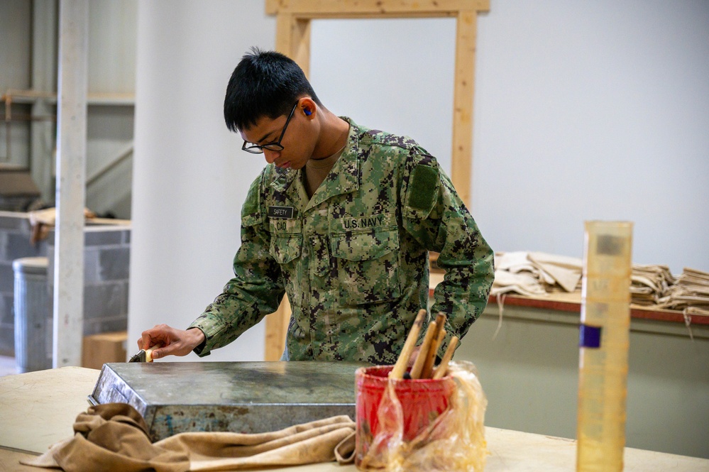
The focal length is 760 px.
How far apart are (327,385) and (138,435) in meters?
0.41

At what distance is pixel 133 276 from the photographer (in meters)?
4.23

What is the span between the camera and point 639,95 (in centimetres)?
409

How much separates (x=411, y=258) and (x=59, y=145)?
315 cm

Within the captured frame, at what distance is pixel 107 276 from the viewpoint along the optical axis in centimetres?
575

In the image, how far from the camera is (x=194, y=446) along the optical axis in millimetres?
1291

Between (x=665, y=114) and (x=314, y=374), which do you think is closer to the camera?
(x=314, y=374)

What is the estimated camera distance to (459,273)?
185cm

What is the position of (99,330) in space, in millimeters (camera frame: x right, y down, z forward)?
(-1906, 706, 5660)

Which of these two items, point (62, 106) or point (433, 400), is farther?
point (62, 106)

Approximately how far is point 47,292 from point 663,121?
4368mm

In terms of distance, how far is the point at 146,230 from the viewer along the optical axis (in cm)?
421

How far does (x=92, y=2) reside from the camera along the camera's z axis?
8.23 meters

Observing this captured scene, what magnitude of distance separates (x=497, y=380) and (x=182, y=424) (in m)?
2.27

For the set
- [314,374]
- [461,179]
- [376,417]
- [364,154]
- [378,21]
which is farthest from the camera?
[378,21]

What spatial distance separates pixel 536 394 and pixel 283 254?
1.79m

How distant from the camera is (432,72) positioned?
253 inches

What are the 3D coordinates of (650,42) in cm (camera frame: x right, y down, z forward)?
(159, -104, 406)

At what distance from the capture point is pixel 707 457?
3100 mm

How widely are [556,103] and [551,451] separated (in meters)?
2.96

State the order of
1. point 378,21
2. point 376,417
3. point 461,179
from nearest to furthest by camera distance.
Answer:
point 376,417 → point 461,179 → point 378,21

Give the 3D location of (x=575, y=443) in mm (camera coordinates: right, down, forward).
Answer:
(442, 416, 1515)

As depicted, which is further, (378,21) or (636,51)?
(378,21)
